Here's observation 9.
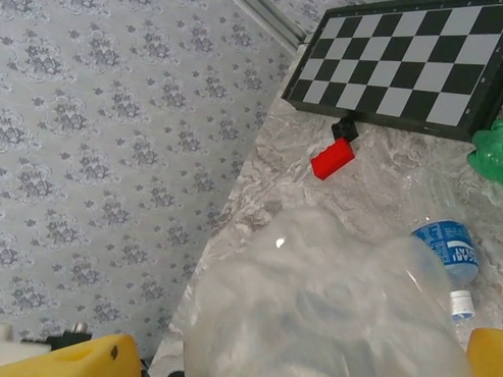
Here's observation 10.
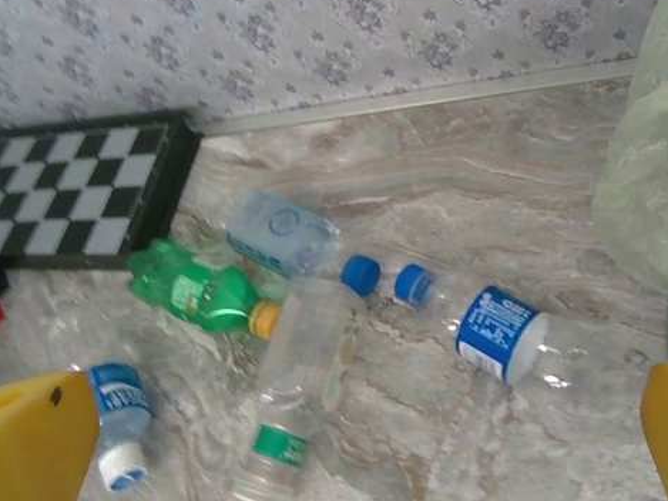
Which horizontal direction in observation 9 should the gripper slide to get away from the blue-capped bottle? left
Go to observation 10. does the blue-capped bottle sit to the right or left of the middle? right
